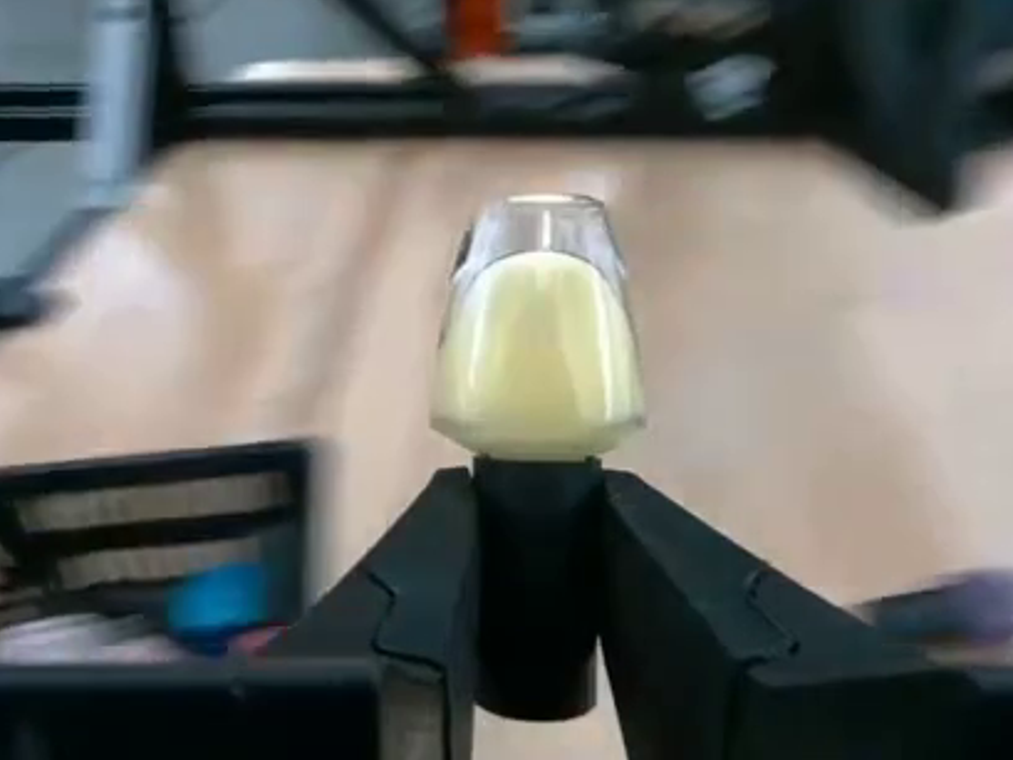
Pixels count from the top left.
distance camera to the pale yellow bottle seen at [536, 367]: 9.4cm
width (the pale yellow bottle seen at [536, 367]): 2.3cm
